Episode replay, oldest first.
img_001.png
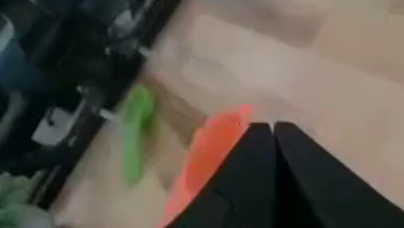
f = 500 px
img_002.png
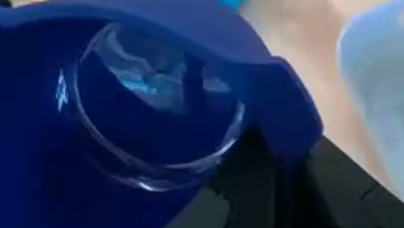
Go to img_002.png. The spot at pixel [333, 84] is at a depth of 31.6 cm.
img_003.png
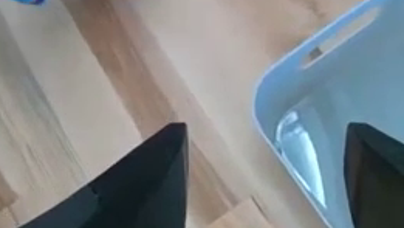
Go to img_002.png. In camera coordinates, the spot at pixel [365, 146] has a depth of 29.8 cm.
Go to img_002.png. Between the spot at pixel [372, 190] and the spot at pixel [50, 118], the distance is 9.0 cm.
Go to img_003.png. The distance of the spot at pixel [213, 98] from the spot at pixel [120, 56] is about 7.4 cm.
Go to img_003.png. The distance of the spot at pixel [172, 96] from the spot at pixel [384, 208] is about 26.3 cm.
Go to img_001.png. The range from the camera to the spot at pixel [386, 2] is 33.6 cm.
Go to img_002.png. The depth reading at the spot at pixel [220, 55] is 8.4 cm.
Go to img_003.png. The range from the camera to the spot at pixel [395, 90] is 31.8 cm.
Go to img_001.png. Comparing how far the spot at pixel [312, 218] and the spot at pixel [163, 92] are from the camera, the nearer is the spot at pixel [312, 218].
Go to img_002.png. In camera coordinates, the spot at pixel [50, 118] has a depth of 13.6 cm.
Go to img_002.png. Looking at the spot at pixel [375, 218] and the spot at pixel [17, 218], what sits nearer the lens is the spot at pixel [375, 218].
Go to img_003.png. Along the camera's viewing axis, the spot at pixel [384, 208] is 8.6 cm out.
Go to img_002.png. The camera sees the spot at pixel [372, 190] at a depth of 7.5 cm.
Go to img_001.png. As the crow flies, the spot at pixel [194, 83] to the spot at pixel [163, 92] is 6.8 cm.
